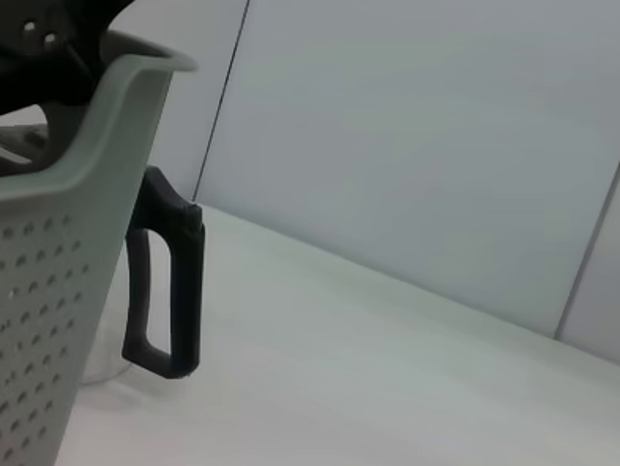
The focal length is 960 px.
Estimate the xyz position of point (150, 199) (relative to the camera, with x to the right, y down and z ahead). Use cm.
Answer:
(-7.9, -1.7, 48.0)

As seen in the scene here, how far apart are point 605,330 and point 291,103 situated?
0.373 m

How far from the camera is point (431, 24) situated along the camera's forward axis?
902mm

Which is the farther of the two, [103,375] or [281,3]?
[281,3]

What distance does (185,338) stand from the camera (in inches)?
20.01

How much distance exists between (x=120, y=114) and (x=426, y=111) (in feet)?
2.117

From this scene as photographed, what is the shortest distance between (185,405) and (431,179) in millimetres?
455

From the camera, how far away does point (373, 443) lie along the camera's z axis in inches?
21.84

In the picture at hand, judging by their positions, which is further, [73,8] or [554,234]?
[554,234]

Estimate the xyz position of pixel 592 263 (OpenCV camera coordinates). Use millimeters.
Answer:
(258, 27, 876)

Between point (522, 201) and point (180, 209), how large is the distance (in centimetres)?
48.3

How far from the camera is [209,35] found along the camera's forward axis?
37.87 inches

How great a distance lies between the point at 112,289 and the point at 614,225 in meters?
0.464

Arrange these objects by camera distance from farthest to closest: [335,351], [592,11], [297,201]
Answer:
[297,201] → [592,11] → [335,351]

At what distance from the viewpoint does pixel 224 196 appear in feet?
3.285

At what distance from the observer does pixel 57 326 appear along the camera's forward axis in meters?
0.323

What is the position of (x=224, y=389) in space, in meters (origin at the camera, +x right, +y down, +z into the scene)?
(-0.050, 0.092, 0.567)

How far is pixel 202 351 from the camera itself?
61.1 cm

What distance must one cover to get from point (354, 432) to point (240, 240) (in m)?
0.361

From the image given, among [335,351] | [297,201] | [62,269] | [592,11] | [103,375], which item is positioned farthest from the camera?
[297,201]

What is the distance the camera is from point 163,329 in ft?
1.971

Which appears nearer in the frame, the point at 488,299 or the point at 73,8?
the point at 73,8

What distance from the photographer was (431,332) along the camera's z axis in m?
0.794
